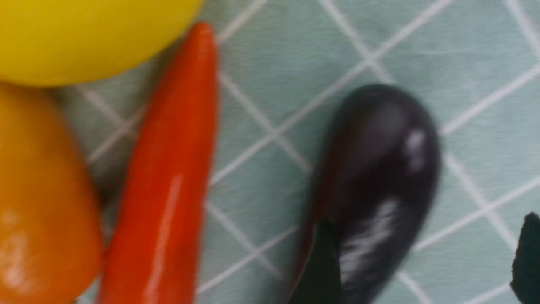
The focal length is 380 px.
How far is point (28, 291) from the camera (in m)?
0.134
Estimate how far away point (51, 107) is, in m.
0.136
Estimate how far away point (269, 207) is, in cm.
17.5
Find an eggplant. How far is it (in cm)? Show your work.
Pixel: (376, 180)
Endpoints: (312, 189), (428, 213)
Apparent size = √((428 - 312)² + (213 - 189)²) = 118 px
True size ≈ 4.1 cm
Distance = focal length × true size / apparent size = 380 × 4.1 / 118 = 13.2 cm
